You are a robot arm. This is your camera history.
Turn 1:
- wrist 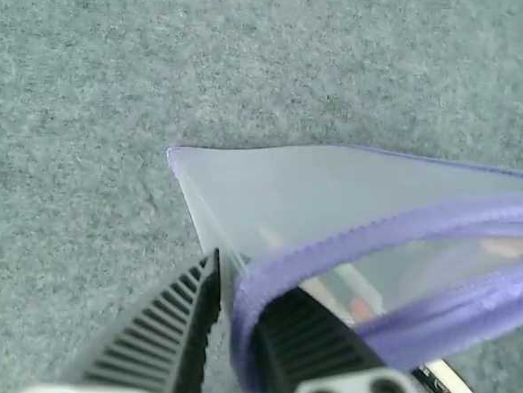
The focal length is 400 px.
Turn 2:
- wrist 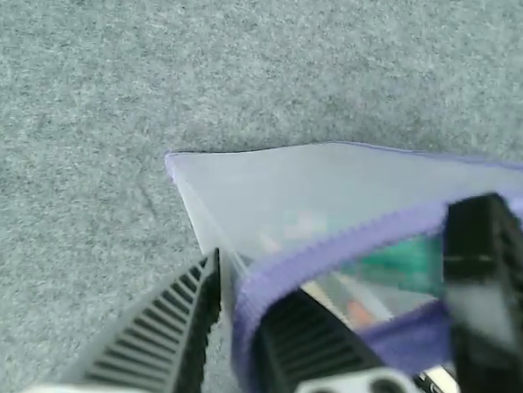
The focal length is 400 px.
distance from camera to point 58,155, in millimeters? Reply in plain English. Point 58,155 appears at a camera distance of 279 mm.
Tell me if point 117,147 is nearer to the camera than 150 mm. no
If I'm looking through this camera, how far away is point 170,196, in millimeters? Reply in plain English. From the viewpoint of this photo, point 170,196 is 287 mm away.
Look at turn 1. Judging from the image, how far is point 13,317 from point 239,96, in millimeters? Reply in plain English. The 3D distance between point 13,317 and point 239,96 comes to 217 mm.
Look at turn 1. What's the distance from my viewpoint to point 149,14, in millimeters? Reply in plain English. Relative to the camera, point 149,14 sits at a depth of 316 mm.
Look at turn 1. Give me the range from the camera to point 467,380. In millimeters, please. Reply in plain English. In camera coordinates, point 467,380 has a depth of 298 mm.
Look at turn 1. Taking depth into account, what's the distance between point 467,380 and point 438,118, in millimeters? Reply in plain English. Straight-line distance, point 467,380 to point 438,118: 202 mm.
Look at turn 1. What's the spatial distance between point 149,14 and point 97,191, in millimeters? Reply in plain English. The distance from point 149,14 to point 97,191 is 145 mm.
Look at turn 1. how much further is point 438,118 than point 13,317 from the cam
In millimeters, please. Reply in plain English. Point 438,118 is farther from the camera than point 13,317 by 86 mm.
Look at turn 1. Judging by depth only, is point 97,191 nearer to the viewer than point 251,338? no
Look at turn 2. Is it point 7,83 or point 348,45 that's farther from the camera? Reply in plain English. Ranking point 7,83 and point 348,45 by depth, the farther comes out as point 348,45.
